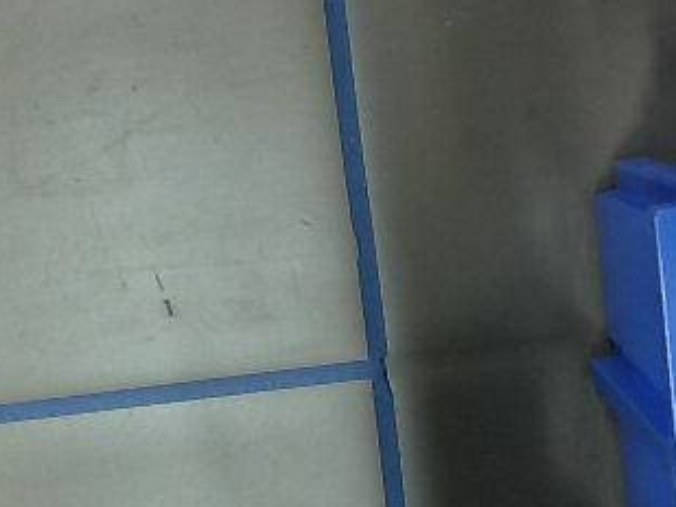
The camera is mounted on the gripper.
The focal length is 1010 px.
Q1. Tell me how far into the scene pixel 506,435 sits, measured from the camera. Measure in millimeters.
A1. Roughly 474 mm.

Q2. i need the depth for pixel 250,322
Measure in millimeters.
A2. Roughly 464 mm.

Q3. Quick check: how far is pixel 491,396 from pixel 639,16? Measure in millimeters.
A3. That's roughly 180 mm.

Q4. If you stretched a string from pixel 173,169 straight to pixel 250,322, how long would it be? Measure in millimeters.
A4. I get 78 mm.

